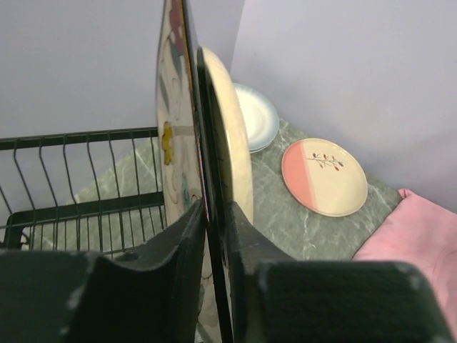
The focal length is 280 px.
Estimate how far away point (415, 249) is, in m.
0.571
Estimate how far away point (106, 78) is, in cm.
44.1
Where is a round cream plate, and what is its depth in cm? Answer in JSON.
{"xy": [323, 175], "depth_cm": 65.3}
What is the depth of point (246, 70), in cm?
74.8
